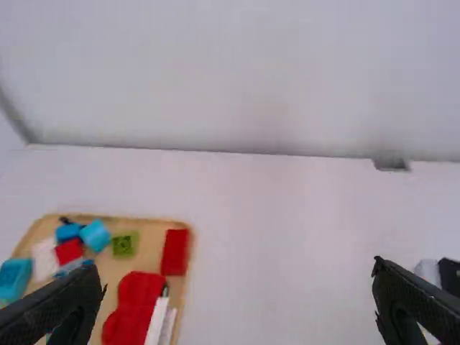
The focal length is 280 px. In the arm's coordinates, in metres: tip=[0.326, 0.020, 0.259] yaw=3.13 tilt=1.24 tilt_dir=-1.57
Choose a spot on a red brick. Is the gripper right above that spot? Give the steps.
Red brick: at (175, 251)
Where the gripper would land: below the picture
Offset right in the picture ≈ -0.095 m
Offset up in the picture ≈ 0.163 m
Picture right, in the arm's axes = (cos(yaw), sin(yaw)) = (cos(3.13), sin(3.13)) = (-1.000, 0.012)
Picture up, in the arm's axes = (-sin(yaw), cos(yaw)) = (-0.012, -1.000)
Move = offset right × picture right + offset up × picture up = -0.095 × (-1.000, 0.012) + 0.163 × (-0.012, -1.000) = (0.093, -0.164) m
Target = tip + move = (0.326, 0.020) + (0.093, -0.164) = (0.419, -0.144) m
Length of the move = √(0.093² + (-0.164)²) = 0.189 m
Lined up (within 0.02 m)? 0.189 ≥ 0.02, so no
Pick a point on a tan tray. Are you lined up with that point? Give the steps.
Tan tray: at (136, 221)
Where the gripper would land: below the picture
Offset right in the picture ≈ -0.171 m
Offset up in the picture ≈ 0.227 m
Picture right, in the arm's axes = (cos(yaw), sin(yaw)) = (cos(3.13), sin(3.13)) = (-1.000, 0.012)
Picture up, in the arm's axes = (-sin(yaw), cos(yaw)) = (-0.012, -1.000)
Move = offset right × picture right + offset up × picture up = -0.171 × (-1.000, 0.012) + 0.227 × (-0.012, -1.000) = (0.168, -0.229) m
Target = tip + move = (0.326, 0.020) + (0.168, -0.229) = (0.494, -0.209) m
Length of the move = √(0.168² + (-0.229)²) = 0.284 m
Lined up (within 0.02 m)? 0.284 ≥ 0.02, so no
